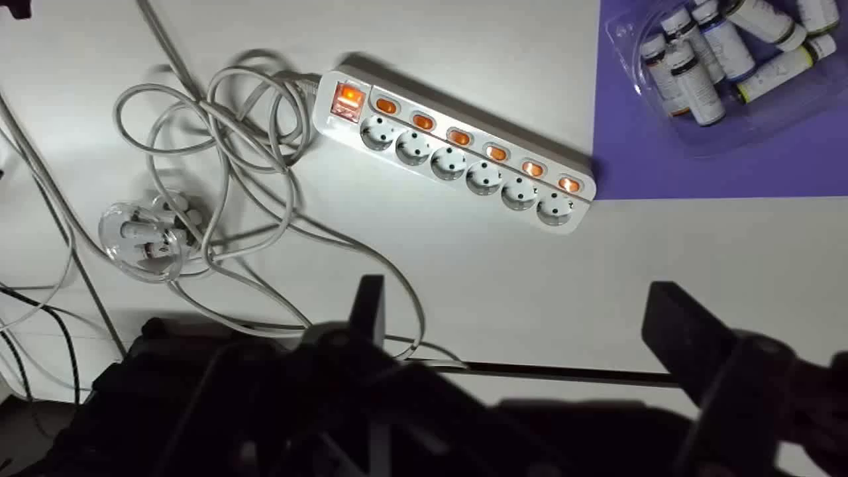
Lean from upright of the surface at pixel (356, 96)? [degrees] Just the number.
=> 89
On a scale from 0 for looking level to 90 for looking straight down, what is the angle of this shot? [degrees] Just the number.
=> 59
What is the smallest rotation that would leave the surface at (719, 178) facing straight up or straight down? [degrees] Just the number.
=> 1
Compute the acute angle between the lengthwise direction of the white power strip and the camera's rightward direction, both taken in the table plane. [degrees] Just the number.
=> 20
